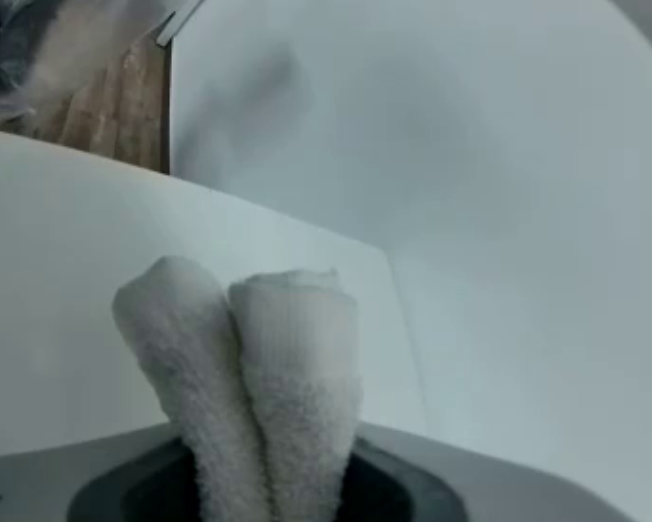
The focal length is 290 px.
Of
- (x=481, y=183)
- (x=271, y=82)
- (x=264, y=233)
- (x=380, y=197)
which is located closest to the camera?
(x=264, y=233)

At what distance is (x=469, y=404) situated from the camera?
37.6 cm

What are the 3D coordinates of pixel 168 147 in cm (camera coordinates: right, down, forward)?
(-63.8, -48.1, 103.3)

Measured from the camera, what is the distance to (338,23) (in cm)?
59.3

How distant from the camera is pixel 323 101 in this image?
59.4cm

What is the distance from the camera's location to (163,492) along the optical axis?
0.06 metres

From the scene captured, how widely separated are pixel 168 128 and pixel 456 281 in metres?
1.23

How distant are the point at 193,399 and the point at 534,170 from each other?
0.47 metres

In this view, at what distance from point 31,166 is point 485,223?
481mm

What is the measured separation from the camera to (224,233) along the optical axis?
0.625 ft

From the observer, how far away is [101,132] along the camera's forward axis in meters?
0.82

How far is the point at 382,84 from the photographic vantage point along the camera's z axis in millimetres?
515

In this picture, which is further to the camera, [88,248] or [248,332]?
[88,248]

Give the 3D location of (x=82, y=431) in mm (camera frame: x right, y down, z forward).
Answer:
(-102, 76, 85)

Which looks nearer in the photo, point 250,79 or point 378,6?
point 378,6

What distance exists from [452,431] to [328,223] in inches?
15.99

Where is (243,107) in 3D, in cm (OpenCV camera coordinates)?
(-23.0, -45.5, 76.2)

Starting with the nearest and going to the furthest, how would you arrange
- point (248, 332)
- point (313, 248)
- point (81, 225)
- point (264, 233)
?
point (248, 332) < point (81, 225) < point (264, 233) < point (313, 248)

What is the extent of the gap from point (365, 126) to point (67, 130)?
1013 millimetres

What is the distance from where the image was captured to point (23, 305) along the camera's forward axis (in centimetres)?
8.0

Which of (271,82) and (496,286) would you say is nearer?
(496,286)

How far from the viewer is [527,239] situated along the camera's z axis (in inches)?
14.36

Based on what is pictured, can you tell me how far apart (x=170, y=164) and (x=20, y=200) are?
42.90 inches
